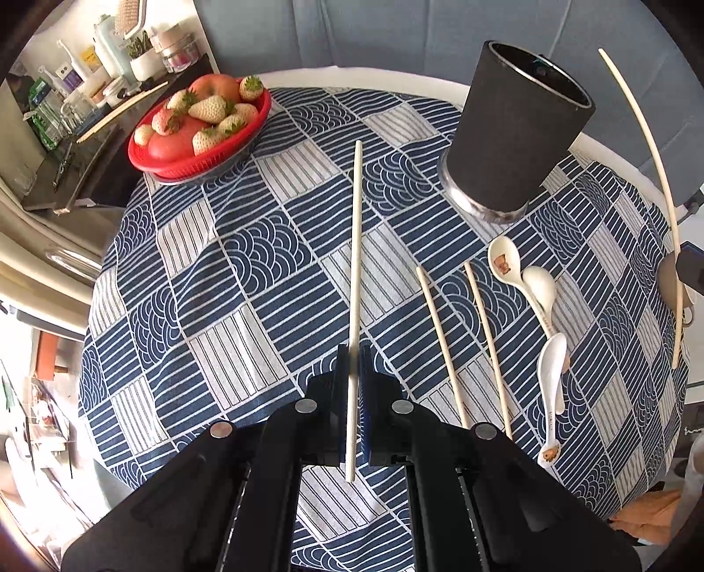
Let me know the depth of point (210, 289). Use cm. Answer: Roughly 23.6 cm from the viewpoint.
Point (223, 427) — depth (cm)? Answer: Close to 6.7 cm.
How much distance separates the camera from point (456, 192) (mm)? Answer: Roughly 259 mm.
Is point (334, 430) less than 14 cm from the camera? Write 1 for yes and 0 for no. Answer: 1
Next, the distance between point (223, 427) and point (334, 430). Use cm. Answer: roughly 3.4 cm
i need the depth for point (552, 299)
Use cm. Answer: Its depth is about 21.4 cm.
